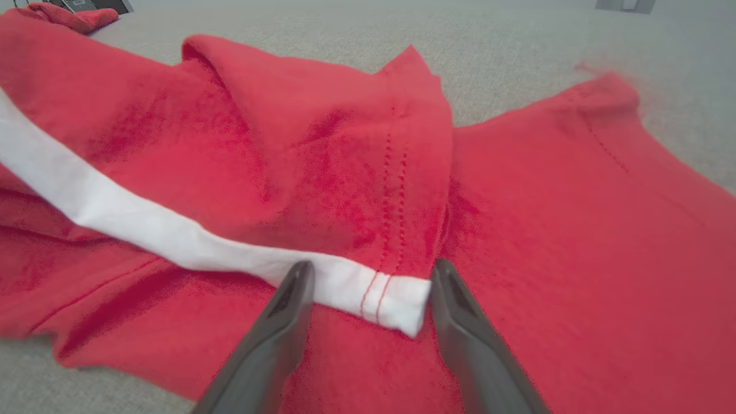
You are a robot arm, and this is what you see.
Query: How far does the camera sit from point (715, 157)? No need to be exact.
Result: The depth is 12 cm.
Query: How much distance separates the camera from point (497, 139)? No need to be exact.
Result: 13 cm.
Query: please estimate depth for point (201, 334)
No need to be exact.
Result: It's about 10 cm away.
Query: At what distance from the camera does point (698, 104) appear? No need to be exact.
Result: Roughly 15 cm from the viewpoint.
